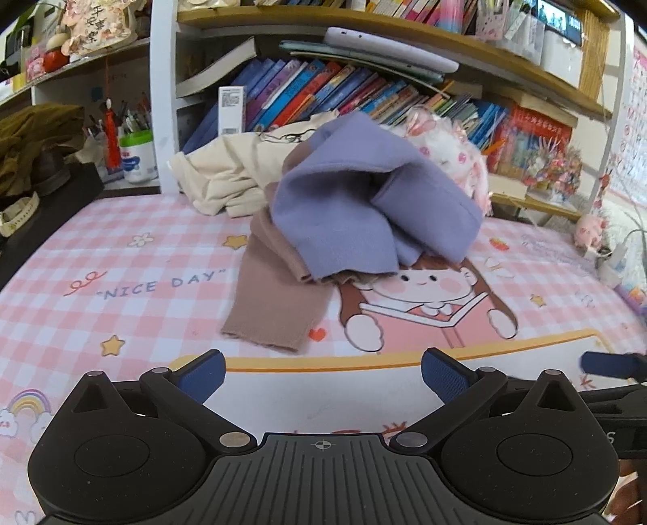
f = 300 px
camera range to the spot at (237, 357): 23.1 centimeters
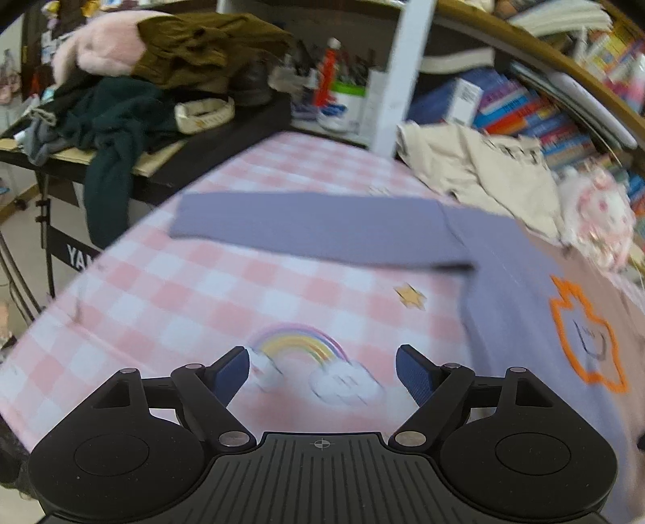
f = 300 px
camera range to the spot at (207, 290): 21.3 centimeters
